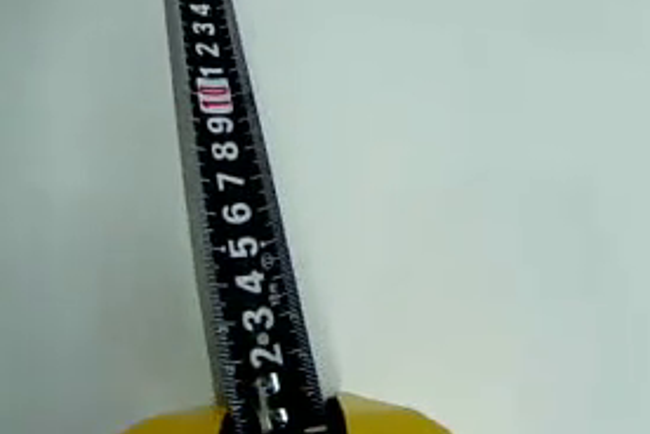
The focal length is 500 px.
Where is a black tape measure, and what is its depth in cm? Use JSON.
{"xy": [250, 298], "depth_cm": 13.0}
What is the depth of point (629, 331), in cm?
12.9
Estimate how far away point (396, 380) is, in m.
0.129
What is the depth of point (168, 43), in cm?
17.8
